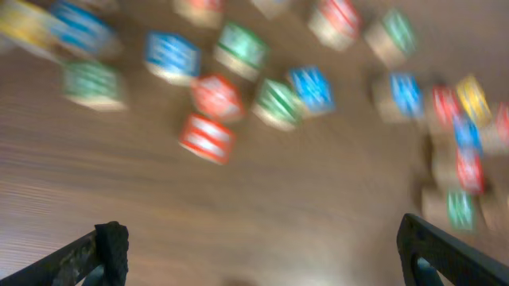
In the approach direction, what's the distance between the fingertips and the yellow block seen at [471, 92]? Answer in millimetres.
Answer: 235 mm
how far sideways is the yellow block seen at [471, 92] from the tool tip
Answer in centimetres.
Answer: right 26.2 cm
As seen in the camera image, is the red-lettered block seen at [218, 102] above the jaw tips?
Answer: yes
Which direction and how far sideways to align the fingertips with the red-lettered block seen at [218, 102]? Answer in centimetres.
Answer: left 3.4 cm
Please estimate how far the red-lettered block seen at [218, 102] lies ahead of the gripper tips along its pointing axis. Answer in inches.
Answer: 6.4 in
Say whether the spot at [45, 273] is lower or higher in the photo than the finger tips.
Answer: lower
